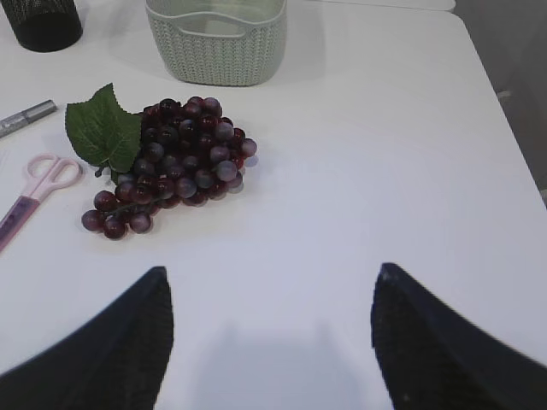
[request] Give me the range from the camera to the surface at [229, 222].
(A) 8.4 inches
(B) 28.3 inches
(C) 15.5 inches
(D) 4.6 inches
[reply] (C) 15.5 inches
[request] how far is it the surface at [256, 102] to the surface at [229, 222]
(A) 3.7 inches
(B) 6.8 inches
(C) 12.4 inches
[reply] (B) 6.8 inches
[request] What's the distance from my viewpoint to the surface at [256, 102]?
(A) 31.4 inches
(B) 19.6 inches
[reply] (B) 19.6 inches
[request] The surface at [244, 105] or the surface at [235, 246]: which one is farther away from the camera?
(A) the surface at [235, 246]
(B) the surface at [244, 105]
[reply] (B) the surface at [244, 105]
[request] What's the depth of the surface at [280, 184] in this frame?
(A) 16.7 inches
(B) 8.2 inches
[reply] (A) 16.7 inches
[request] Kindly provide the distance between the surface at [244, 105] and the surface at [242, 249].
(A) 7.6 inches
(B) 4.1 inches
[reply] (A) 7.6 inches
